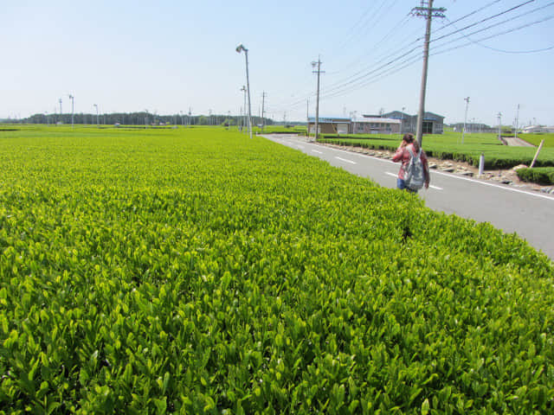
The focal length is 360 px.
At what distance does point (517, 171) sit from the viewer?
1575 centimetres

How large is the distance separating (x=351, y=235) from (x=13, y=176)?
779cm

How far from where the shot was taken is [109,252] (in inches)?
128

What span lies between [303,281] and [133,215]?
2.89 metres

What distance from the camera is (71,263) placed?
117 inches

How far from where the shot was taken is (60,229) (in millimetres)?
3930

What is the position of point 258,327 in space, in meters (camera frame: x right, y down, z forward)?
(-0.11, 0.71, 2.12)

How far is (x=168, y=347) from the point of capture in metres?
1.98

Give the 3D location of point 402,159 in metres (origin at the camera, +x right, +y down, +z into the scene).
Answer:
(2.90, -1.11, 8.33)

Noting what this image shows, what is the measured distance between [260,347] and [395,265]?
1.61 metres

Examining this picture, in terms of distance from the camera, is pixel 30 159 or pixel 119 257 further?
pixel 30 159

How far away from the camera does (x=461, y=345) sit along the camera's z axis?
206 centimetres

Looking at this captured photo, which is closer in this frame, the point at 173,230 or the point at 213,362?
the point at 213,362

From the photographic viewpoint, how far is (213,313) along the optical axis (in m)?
2.28

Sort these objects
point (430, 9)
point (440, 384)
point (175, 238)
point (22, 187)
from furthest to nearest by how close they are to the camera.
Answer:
point (430, 9) → point (22, 187) → point (175, 238) → point (440, 384)

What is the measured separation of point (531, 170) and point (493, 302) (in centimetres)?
1550

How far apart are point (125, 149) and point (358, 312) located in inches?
678

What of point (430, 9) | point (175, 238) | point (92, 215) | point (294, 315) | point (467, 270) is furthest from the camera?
point (430, 9)

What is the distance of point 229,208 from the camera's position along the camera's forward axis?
16.7 feet

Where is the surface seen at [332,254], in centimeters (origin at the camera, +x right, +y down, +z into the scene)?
(52, 44, 337)

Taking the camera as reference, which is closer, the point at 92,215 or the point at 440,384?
the point at 440,384

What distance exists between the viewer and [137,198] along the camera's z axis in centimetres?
582

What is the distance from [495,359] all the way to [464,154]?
74.9 feet
